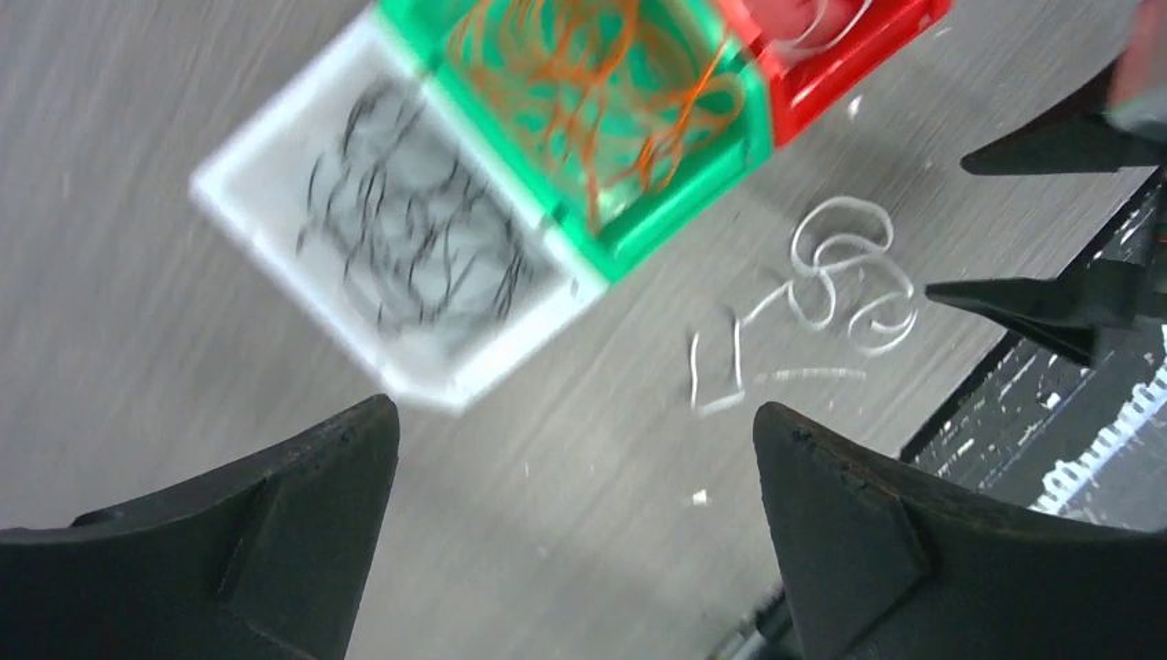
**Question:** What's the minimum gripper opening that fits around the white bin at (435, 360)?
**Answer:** 12.1 centimetres, roughly.

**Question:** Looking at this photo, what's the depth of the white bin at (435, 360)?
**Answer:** Its depth is about 35.6 centimetres.

